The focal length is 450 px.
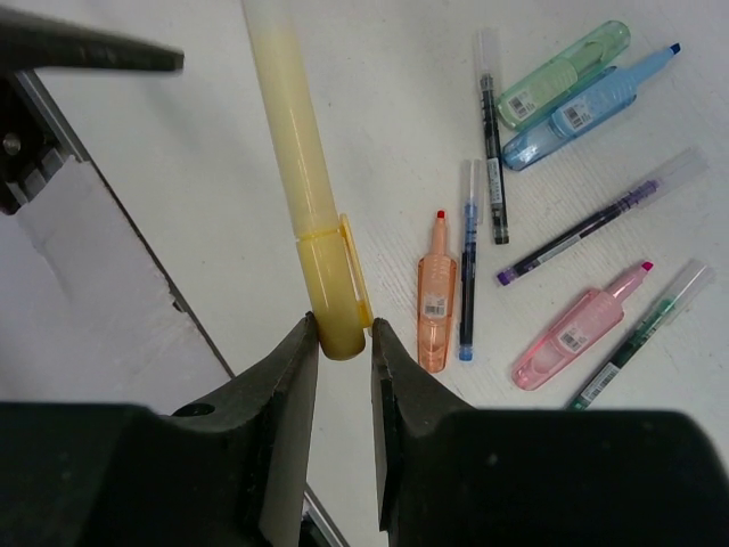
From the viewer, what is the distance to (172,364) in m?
0.399

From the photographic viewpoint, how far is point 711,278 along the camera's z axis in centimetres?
27.8

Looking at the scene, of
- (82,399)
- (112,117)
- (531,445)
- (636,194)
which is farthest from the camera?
(82,399)

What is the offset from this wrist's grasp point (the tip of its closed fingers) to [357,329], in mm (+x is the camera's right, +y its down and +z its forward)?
(4, -1, -11)

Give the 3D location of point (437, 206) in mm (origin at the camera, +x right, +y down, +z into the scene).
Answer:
(52, -52, 319)

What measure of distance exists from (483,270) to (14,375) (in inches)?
19.25

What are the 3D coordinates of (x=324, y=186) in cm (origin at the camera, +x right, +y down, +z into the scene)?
(-1.2, -2.8, 13.4)

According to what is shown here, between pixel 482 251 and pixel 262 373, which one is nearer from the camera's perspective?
pixel 262 373

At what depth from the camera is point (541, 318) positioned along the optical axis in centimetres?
31.0

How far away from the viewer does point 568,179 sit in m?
0.294

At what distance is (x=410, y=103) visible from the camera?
0.315 m

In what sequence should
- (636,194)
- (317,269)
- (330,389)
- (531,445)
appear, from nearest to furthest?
(531,445) < (317,269) < (636,194) < (330,389)

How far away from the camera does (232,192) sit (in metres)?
0.362

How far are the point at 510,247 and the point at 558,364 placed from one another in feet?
0.279

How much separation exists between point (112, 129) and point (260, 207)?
0.520ft

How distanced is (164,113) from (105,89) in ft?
0.213

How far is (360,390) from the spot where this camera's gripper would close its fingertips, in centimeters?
21.6

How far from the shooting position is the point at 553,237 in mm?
301

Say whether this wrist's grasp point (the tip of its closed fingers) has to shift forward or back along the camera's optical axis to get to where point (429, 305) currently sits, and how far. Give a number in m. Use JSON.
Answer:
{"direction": "forward", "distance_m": 0.167}

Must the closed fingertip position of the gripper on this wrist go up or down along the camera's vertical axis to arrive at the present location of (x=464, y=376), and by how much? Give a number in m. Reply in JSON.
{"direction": "down", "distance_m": 0.055}

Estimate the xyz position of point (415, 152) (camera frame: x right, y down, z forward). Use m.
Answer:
(0.036, -0.091, 0.318)

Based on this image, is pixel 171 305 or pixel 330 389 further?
pixel 171 305

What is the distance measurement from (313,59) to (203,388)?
287 mm

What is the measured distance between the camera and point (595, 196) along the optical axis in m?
0.290

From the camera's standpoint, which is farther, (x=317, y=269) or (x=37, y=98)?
(x=37, y=98)

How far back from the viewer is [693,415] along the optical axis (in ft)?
0.956

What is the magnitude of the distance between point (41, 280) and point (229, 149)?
9.69 inches
